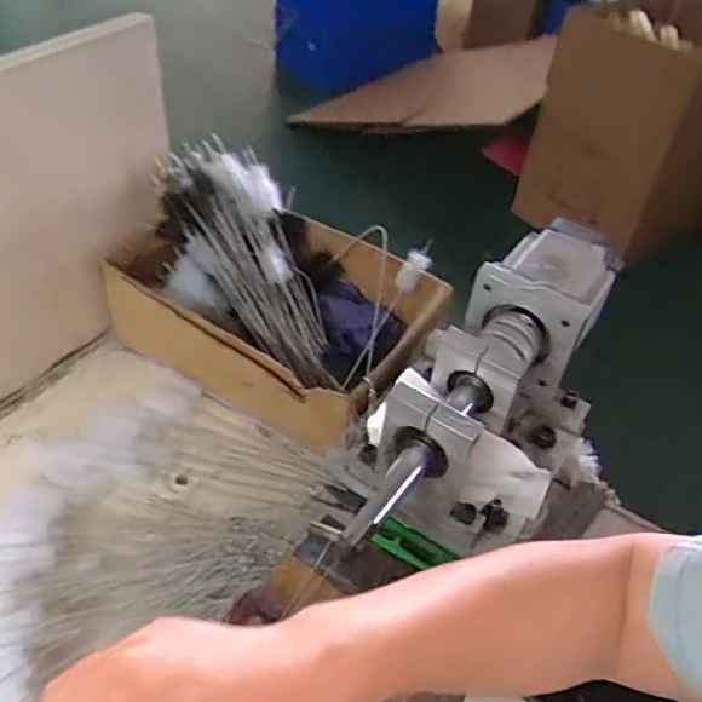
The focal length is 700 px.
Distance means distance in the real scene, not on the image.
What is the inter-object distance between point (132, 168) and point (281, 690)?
50.2cm

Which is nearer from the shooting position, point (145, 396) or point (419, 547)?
point (419, 547)

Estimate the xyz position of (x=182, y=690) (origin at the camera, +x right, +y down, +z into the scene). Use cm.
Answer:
(-6.3, 12.6, 26.0)

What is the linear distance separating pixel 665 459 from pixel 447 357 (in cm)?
184.6

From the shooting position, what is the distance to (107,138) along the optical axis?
0.604 m

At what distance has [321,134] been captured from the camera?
2.576 metres

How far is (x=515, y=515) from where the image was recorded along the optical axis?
493 mm

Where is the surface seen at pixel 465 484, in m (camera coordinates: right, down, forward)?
(0.082, 0.096, 0.499)

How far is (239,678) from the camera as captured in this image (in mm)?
268

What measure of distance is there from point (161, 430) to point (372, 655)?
37.5 cm

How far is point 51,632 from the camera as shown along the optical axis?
1.480ft

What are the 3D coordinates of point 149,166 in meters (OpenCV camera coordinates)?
(-0.187, -0.171, 0.649)

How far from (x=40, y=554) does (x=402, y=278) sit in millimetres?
381

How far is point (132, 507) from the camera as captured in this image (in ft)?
1.845

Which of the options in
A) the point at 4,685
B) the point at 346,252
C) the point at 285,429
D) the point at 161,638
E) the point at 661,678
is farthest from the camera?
the point at 346,252

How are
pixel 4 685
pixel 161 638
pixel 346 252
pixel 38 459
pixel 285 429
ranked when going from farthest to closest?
pixel 346 252 > pixel 285 429 > pixel 38 459 > pixel 4 685 > pixel 161 638

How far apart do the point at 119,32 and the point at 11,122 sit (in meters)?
0.110

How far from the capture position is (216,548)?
53.6 centimetres

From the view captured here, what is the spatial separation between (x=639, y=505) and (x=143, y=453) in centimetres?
188.6

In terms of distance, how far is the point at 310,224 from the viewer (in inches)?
27.95

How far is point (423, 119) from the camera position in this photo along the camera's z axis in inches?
85.75

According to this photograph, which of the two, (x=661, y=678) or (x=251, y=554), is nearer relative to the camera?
(x=661, y=678)

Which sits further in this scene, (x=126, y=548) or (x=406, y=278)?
(x=406, y=278)
